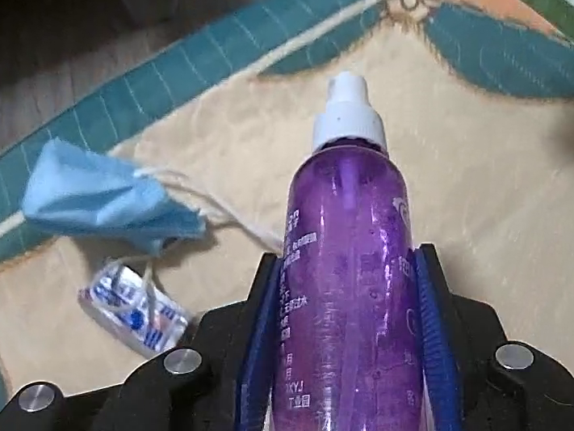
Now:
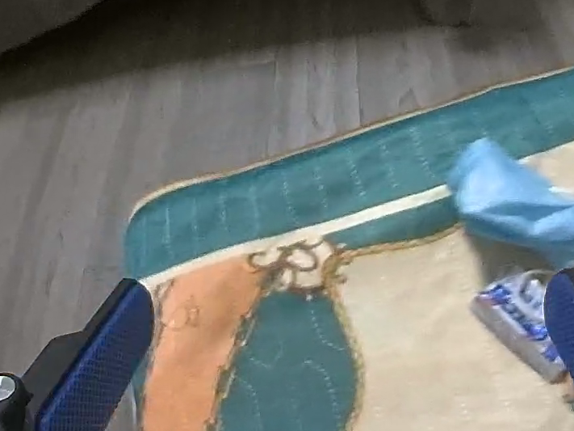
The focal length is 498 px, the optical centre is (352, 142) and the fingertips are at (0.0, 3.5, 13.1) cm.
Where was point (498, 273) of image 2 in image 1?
[97, 268]
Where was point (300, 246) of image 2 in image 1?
out of view
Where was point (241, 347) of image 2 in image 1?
out of view
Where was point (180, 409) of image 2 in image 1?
out of view
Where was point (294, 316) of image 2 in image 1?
out of view
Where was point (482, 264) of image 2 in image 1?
[86, 263]
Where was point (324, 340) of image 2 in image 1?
out of view
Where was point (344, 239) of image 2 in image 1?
out of view
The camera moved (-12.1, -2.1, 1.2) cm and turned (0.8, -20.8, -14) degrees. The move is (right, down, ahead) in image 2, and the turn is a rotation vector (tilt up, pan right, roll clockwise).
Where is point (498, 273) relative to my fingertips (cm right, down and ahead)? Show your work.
Match in image 1: (97, 268)
Lens distortion: too large to triangulate
Estimated depth: about 23.0 cm
Right of the camera: about 7.1 cm
Down from the camera: about 6.4 cm
From the fingertips = (right, down, depth) - fingertips = (7.1, 6.4, 23.0) - (0.0, 3.5, 13.1) = (7.1, 2.9, 9.9) cm
Between the fingers? no
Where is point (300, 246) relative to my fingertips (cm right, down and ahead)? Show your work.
Match in image 1: out of view, so can't triangulate
Estimated depth: about 25.1 cm
Right of the camera = (x - centre x) * depth / focal length = (300 - 352) * 25.1 / 498 = -2.6 cm
Down from the camera = (y - centre y) * depth / focal length = (246 - 142) * 25.1 / 498 = 5.2 cm
From the fingertips = (right, down, depth) - fingertips = (-2.6, 5.2, 25.1) - (0.0, 3.5, 13.1) = (-2.6, 1.7, 12.0) cm
Between the fingers? no
